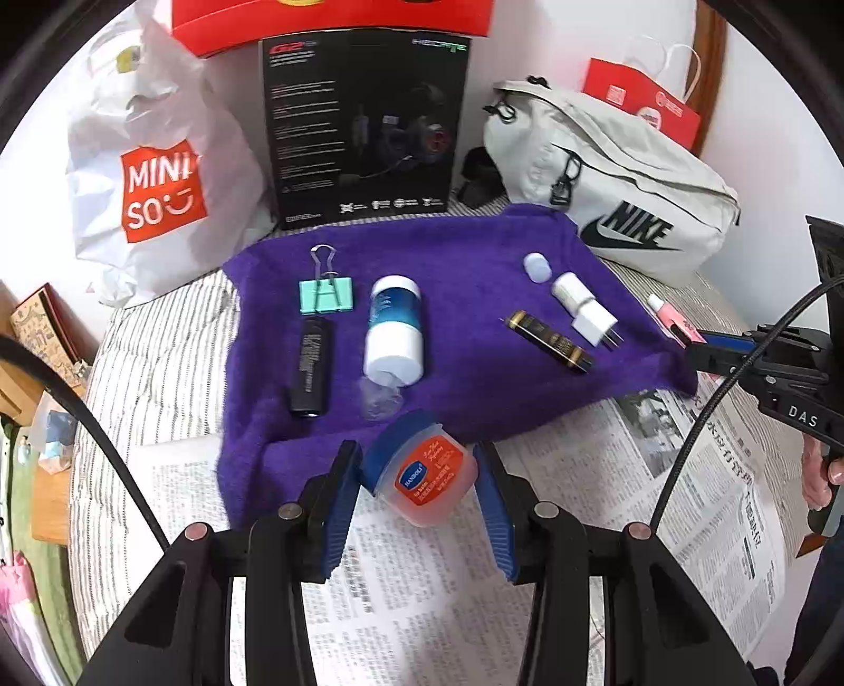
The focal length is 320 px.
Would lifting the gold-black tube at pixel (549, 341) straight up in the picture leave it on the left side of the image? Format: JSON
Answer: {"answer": "no"}
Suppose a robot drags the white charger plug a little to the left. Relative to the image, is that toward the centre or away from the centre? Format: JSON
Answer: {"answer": "toward the centre"}
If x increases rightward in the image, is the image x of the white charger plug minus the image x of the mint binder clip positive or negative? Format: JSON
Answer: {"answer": "positive"}
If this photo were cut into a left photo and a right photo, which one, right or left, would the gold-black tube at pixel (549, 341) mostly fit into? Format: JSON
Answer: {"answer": "right"}
